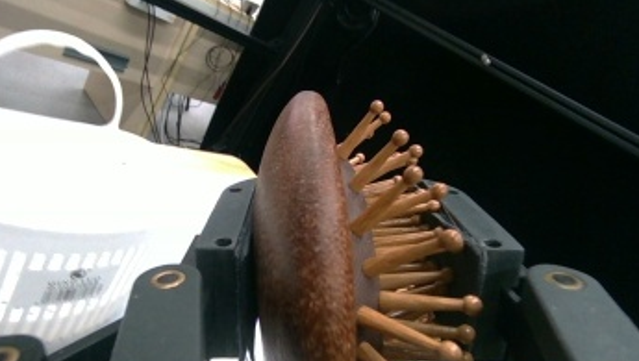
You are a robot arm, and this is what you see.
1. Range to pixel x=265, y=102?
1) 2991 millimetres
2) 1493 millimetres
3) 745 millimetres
2)
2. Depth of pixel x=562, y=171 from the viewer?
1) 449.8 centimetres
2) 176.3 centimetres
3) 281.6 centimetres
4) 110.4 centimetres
4)
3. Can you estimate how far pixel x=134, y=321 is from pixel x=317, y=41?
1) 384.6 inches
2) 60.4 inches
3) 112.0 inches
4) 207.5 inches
2)
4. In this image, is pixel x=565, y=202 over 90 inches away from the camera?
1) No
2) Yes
1)
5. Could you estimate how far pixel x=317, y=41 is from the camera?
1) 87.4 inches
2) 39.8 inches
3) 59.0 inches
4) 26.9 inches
3)
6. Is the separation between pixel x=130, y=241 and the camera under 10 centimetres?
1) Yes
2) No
2)
